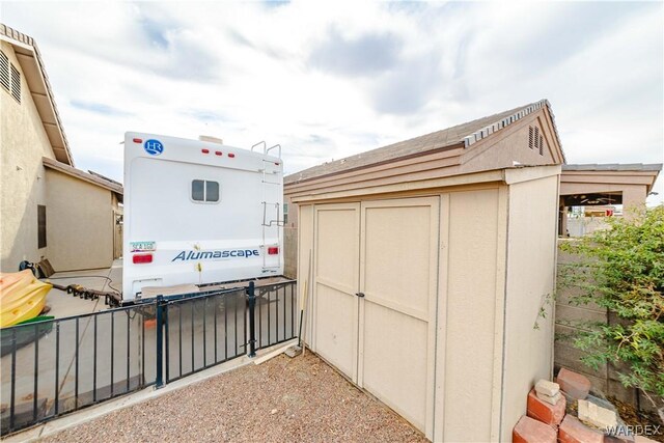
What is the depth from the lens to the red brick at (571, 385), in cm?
232.8
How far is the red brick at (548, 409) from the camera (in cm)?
201.4
